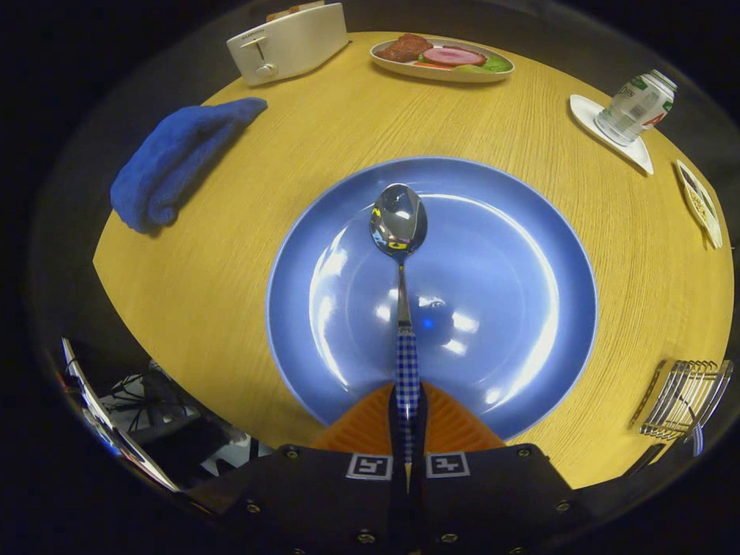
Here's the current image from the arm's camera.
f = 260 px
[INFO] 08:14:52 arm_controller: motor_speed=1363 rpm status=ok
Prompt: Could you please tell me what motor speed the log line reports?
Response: The log line reports a motor speed of 1363 rpm.

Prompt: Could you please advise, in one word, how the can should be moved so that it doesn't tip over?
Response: Slowly

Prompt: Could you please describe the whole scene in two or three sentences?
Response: A gripper holds a spoon with a checked handle over a large blue plate on a light wooden table. Around the plate are a blue cloth, a white toaster, a dish of food, a can on a small white dish and a metal wire rack. The view is a wide, rounded one with dark edges.

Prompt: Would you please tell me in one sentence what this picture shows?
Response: The picture shows a gripper with orange fingers holding a spoon above a blue plate on a wooden table, with several kitchen items around it.

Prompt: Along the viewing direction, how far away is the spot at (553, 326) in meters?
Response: 0.130 m or so.

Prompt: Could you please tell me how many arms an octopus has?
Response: An octopus has eight arms.

